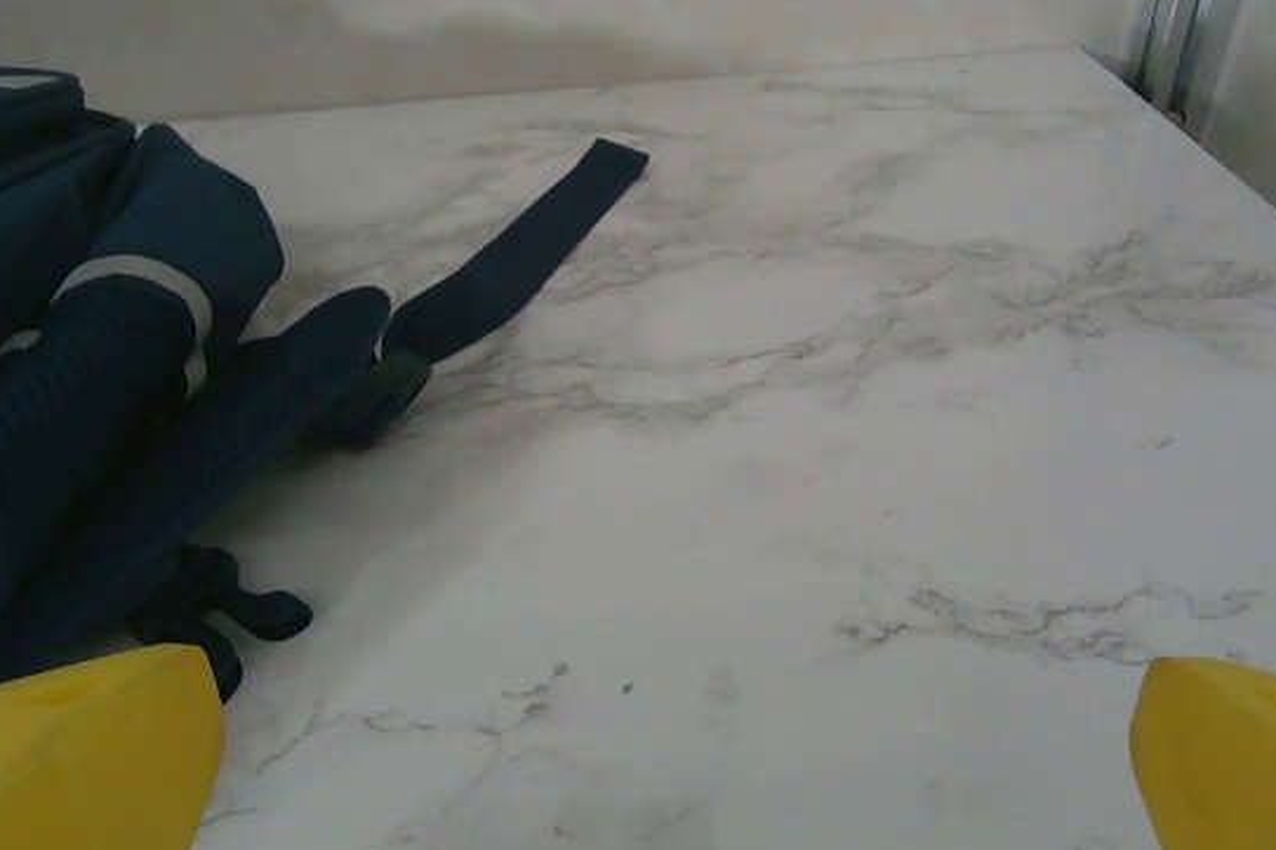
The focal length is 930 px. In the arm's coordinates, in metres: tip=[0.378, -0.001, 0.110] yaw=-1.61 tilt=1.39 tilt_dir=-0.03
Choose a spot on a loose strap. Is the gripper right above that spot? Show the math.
Loose strap: at (507, 257)
Going straight down, the gripper lands: below the image
Gap right in the image ≈ -0.066 m
Gap up in the image ≈ 0.236 m
Image right, in the arm's axes = (cos(yaw), sin(yaw)) = (cos(-1.61), sin(-1.61)) = (-0.039, -0.999)
Image up, in the arm's axes = (-sin(yaw), cos(yaw)) = (0.999, -0.039)
Move = gap right × image right + gap up × image up = -0.066 × (-0.039, -0.999) + 0.236 × (0.999, -0.039) = (0.238, 0.057) m
New position = tip + move = (0.378, -0.001) + (0.238, 0.057) = (0.616, 0.056) m
Length of the move = √(0.238² + 0.057²) = 0.245 m
Lined up (within 0.02 m)? 0.245 ≥ 0.02, so no
